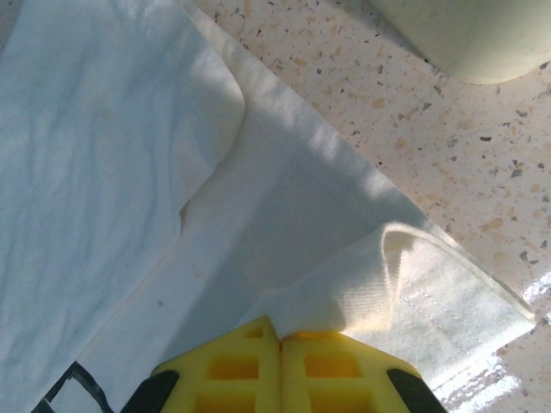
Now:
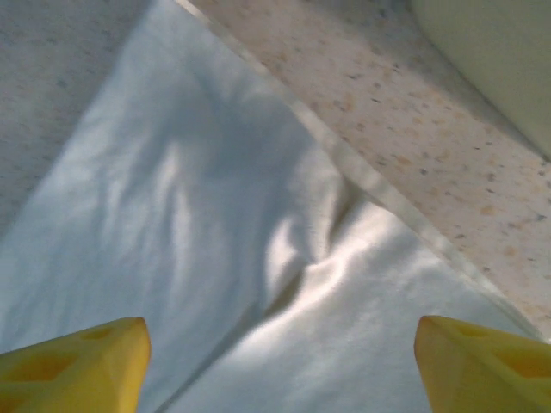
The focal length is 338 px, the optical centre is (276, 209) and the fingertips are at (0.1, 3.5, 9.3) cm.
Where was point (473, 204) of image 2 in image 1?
[366, 99]
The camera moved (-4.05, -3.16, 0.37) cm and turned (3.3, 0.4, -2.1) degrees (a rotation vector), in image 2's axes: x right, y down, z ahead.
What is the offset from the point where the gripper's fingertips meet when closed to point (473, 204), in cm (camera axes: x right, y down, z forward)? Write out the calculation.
Same point in image 1: (366, 99)
Lens distortion: small
Corrected for the turn = (366, 99) rotated by (-3.3, -0.4, 2.1) degrees = (366, 124)
Shift in x = 366 − 473 = -107 px
Pixels from centre = 366 − 276 = 90 px
Depth = (focal length × move right − pixels from centre × move ahead) ÷ shift = (338 × (-4.05) − 90 × 0.37) ÷ (-107) = (-1368.9 − 33.3) ÷ (-107) = -1402.2 ÷ (-107) = 13.1 cm
Right of the camera = (x − centre x) × depth ÷ focal length = (473 − 276) × 13.1 ÷ 338 = 7.6 cm
Down from the camera = (y − centre y) × depth ÷ focal length = (204 − 209) × 13.1 ÷ 338 = -0.2 cm
Offset = (right, down, depth) − fingertips = (7.6, -0.2, 13.1) − (0.1, 3.5, 9.3) = (7.5, -3.7, 3.8) cm
If I closed now, would that point be between the fingertips? no
